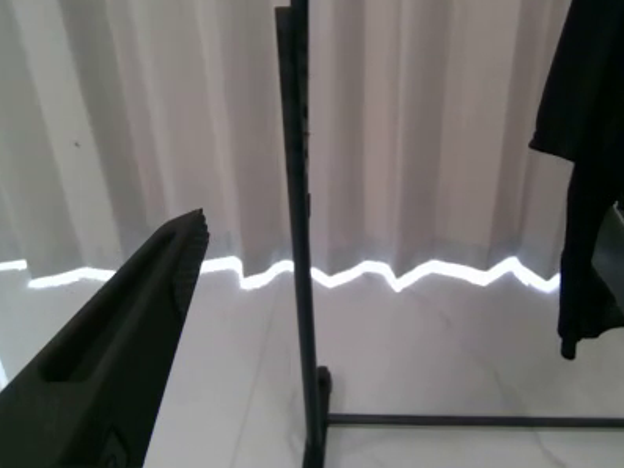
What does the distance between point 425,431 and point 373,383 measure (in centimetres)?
15.0

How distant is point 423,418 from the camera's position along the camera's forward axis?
99.1 centimetres

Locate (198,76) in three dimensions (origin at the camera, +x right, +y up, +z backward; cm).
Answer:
(-24.0, 34.0, -112.9)

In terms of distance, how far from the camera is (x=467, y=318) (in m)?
1.20

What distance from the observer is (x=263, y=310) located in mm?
1252

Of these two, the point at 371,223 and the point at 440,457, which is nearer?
the point at 440,457

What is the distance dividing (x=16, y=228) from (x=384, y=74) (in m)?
1.01

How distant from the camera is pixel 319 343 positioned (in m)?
1.18

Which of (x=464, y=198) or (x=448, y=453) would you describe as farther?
(x=464, y=198)

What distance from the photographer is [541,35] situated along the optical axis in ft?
3.26

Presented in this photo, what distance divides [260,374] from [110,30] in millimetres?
782

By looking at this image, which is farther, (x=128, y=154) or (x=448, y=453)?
(x=128, y=154)

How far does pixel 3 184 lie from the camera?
1.30 m

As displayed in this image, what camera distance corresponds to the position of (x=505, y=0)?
96.9 cm

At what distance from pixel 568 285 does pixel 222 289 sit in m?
0.85

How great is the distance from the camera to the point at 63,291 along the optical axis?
4.392 ft

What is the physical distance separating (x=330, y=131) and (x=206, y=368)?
1.940 ft

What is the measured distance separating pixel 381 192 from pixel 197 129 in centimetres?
45.2

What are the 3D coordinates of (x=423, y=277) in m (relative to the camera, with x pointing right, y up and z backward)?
(0.295, -0.114, -1.319)

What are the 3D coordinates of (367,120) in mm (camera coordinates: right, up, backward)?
(126, 256, -1144)

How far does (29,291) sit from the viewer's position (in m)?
1.34
